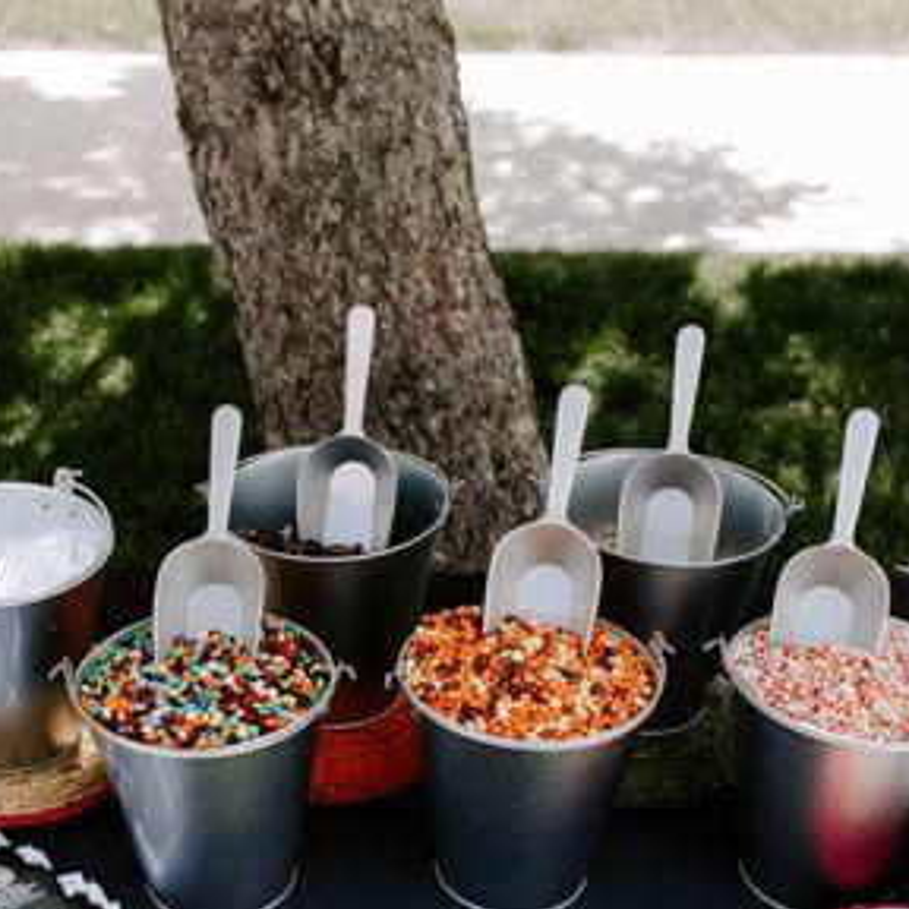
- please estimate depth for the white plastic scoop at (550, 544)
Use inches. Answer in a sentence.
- From the lens, the white plastic scoop at (550, 544) is about 67.1 inches away.
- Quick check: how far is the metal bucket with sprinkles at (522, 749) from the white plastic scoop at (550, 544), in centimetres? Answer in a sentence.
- A string stretched from the metal bucket with sprinkles at (522, 749) to the white plastic scoop at (550, 544) would measure 21.3 centimetres.
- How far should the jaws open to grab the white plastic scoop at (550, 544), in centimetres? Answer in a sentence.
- Side to side, the width of the white plastic scoop at (550, 544) is about 6.9 centimetres.
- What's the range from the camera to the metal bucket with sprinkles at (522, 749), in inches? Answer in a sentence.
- The distance from the camera to the metal bucket with sprinkles at (522, 749) is 60.7 inches.
